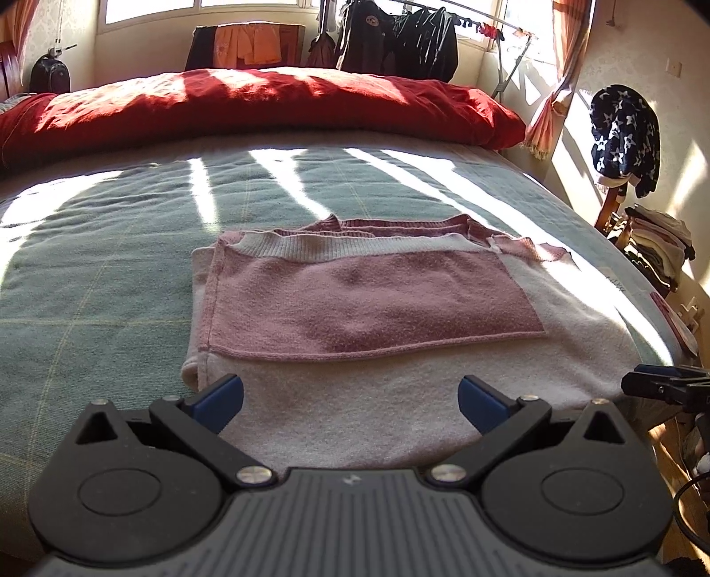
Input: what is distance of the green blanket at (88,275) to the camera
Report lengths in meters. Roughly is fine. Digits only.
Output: 0.28
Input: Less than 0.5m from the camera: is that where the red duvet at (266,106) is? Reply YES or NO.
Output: NO
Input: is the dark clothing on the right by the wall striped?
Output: No, it has white stars.
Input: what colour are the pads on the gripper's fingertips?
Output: The pads are dark blue.
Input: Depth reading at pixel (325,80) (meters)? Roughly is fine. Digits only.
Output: 0.74
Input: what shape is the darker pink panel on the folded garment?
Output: It's roughly rectangular, with a slanted right side.
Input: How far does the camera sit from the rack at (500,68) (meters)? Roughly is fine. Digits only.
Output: 1.89
